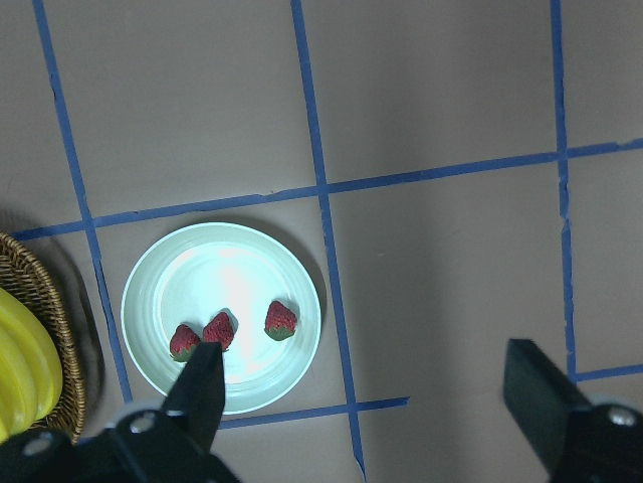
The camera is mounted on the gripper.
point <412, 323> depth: 48.9 centimeters
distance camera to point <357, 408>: 50.7 centimeters
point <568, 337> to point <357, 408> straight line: 23.5 centimeters
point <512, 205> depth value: 46.6 centimeters
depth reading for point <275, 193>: 46.2 centimeters
